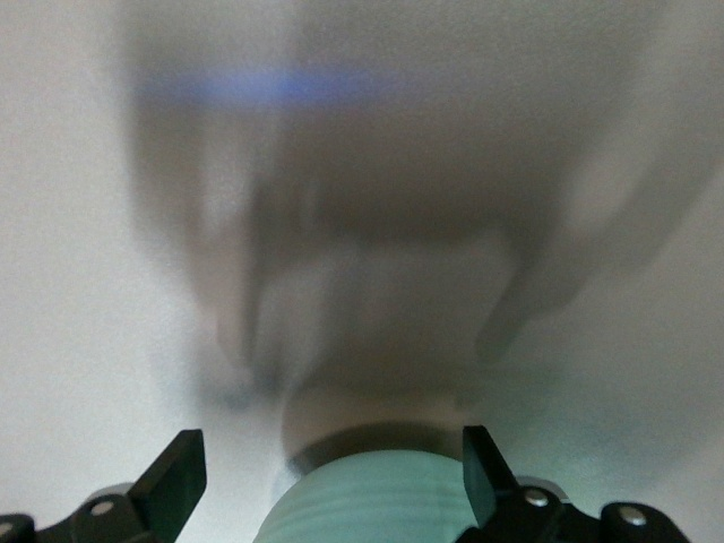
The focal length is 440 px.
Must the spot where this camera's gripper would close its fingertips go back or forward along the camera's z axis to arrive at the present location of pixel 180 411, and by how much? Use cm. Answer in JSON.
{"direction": "forward", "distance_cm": 2.0}

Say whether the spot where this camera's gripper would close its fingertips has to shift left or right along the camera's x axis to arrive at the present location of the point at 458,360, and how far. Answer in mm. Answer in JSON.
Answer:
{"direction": "right", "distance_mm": 46}

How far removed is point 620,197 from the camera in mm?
125

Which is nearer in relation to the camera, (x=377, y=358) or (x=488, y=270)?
(x=488, y=270)

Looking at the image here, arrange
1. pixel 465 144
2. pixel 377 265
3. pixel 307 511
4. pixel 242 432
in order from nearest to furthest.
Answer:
pixel 465 144, pixel 377 265, pixel 307 511, pixel 242 432

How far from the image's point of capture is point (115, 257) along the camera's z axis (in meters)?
0.137

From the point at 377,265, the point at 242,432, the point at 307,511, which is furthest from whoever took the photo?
the point at 242,432

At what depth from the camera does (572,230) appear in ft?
0.431

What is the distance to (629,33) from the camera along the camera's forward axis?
0.327ft

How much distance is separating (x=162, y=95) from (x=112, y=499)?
10.0 centimetres

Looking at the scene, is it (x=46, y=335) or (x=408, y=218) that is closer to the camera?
(x=408, y=218)

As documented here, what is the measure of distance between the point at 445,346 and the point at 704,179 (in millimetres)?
93

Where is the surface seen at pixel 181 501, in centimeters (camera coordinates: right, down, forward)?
(-5.5, 6.8, 12.9)

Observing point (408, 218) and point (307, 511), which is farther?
point (307, 511)

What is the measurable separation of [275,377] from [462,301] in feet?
0.256

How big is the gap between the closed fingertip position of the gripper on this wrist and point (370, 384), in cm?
2.3

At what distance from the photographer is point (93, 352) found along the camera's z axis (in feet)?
0.533

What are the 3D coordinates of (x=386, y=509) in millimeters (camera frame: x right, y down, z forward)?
(7, 82, 151)

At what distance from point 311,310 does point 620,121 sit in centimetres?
10.6

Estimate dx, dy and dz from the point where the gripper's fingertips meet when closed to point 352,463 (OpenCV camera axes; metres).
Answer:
(0.006, 0.016, 0.011)

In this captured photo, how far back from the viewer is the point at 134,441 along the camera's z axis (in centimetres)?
19.7

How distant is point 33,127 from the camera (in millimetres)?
112

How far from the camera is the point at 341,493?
16.1 centimetres

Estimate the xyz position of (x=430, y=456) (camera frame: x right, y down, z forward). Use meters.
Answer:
(0.027, 0.076, 0.180)

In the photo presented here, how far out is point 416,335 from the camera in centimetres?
15.8

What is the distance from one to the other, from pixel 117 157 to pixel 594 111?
0.413 ft
